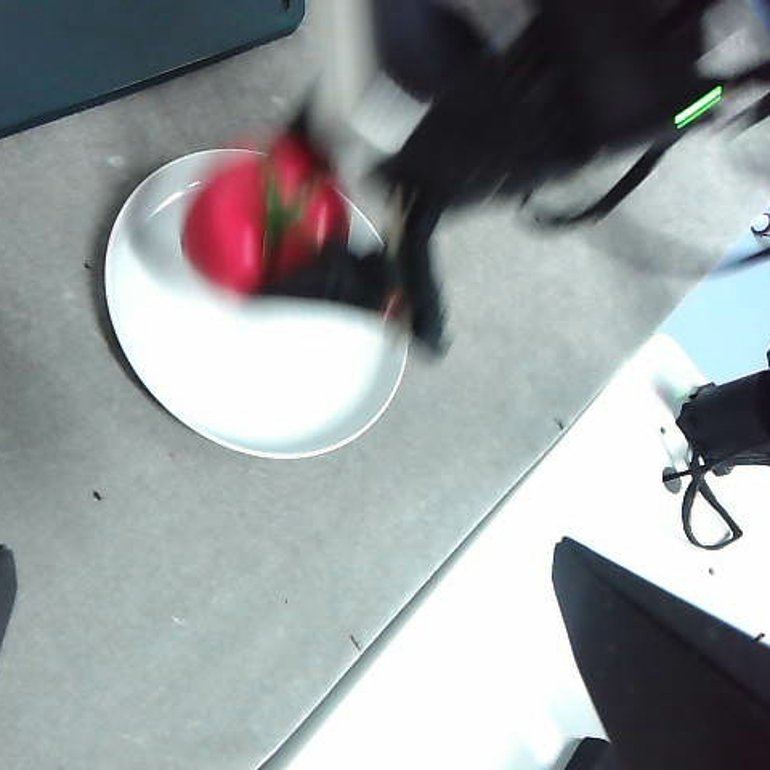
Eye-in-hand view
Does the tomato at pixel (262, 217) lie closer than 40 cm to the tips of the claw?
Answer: Yes
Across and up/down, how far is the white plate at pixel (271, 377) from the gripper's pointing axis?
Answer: Left: 0.9 cm; down: 7.0 cm
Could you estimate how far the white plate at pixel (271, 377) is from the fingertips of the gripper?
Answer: Approximately 29.4 cm
